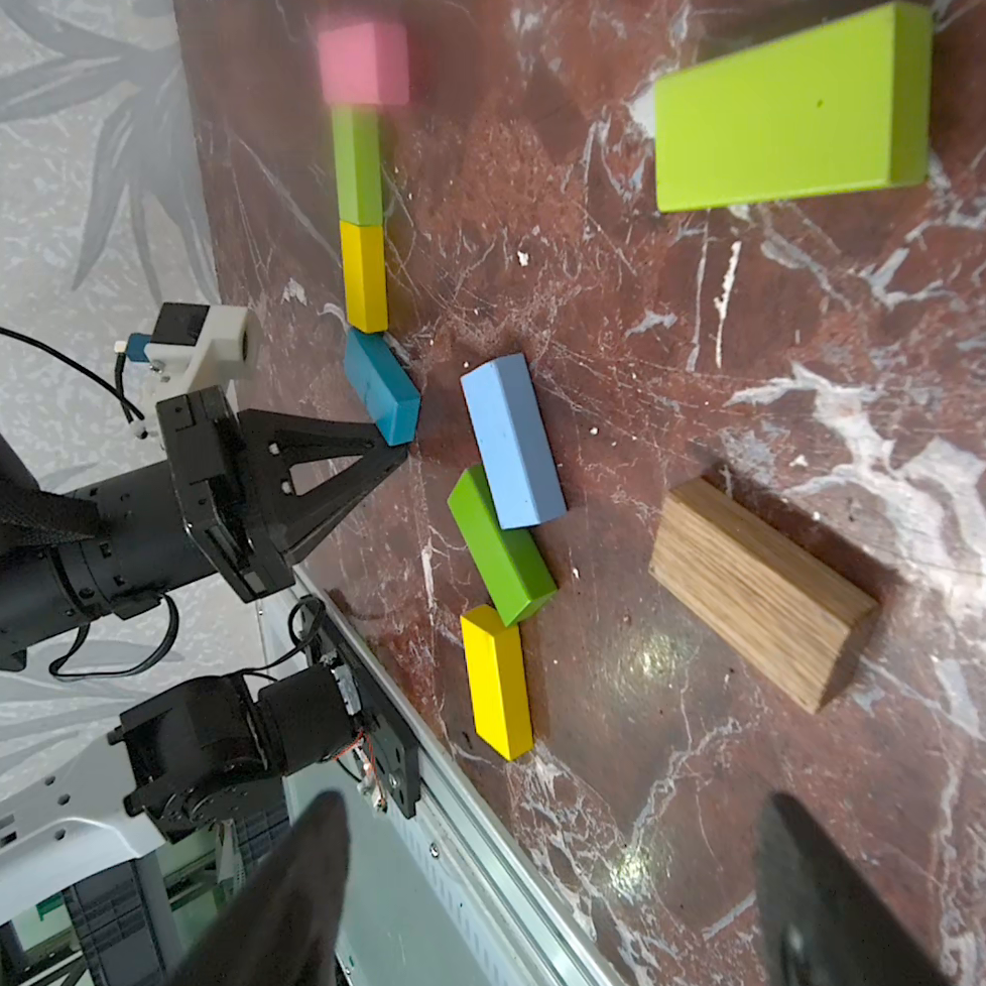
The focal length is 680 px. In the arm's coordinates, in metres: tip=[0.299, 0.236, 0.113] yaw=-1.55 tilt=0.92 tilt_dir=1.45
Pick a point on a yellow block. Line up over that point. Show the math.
Yellow block: at (364, 275)
Spot straight below the gripper: (923, 565)
Gap right in the picture: about -0.272 m
Gap up in the picture: about 0.031 m
Picture right, in the arm's axes = (cos(yaw), sin(yaw)) = (cos(-1.55), sin(-1.55)) = (0.021, -1.000)
Picture up, in the arm's axes = (-sin(yaw), cos(yaw)) = (1.000, 0.021)
Move = gap right * picture right + gap up * picture up = -0.272 * (0.021, -1.000) + 0.031 * (1.000, 0.021) = (0.025, 0.273) m
Target = tip + move = (0.299, 0.236) + (0.025, 0.273) = (0.324, 0.509) m
Length of the move = sqrt(0.025^2 + 0.273^2) = 0.274 m
Lined up before the move (within 0.02 m)? 0.274 >= 0.02, so no
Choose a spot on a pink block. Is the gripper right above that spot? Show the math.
Pink block: at (364, 65)
Spot straight below the gripper: (923, 565)
Gap right in the picture: about -0.244 m
Gap up in the picture: about 0.116 m
Picture right, in the arm's axes = (cos(yaw), sin(yaw)) = (cos(-1.55), sin(-1.55)) = (0.021, -1.000)
Picture up, in the arm's axes = (-sin(yaw), cos(yaw)) = (1.000, 0.021)
Move = gap right * picture right + gap up * picture up = -0.244 * (0.021, -1.000) + 0.116 * (1.000, 0.021) = (0.111, 0.246) m
Target = tip + move = (0.299, 0.236) + (0.111, 0.246) = (0.410, 0.482) m
Length of the move = sqrt(0.111^2 + 0.246^2) = 0.270 m
Lined up (within 0.02 m)? 0.270 >= 0.02, so no
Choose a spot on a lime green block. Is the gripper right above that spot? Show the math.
Lime green block: at (357, 164)
Spot straight below the gripper: (923, 565)
Gap right in the picture: about -0.269 m
Gap up in the picture: about 0.079 m
Picture right, in the arm's axes = (cos(yaw), sin(yaw)) = (cos(-1.55), sin(-1.55)) = (0.021, -1.000)
Picture up, in the arm's axes = (-sin(yaw), cos(yaw)) = (1.000, 0.021)
Move = gap right * picture right + gap up * picture up = -0.269 * (0.021, -1.000) + 0.079 * (1.000, 0.021) = (0.073, 0.271) m
Target = tip + move = (0.299, 0.236) + (0.073, 0.271) = (0.372, 0.507) m
Length of the move = sqrt(0.073^2 + 0.271^2) = 0.281 m
Lined up (within 0.02 m)? 0.281 >= 0.02, so no
